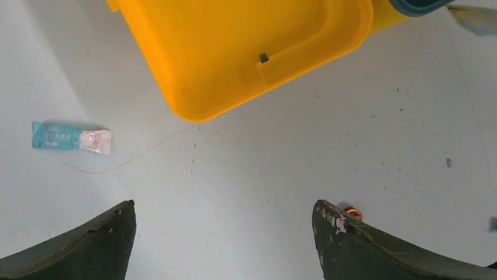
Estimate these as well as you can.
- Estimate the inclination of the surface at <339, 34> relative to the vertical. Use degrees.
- around 45°
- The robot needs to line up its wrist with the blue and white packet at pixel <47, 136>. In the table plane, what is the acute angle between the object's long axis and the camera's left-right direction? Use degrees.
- around 8°
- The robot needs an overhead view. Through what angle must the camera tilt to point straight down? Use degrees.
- around 13°
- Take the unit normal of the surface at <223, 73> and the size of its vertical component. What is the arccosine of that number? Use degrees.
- around 16°
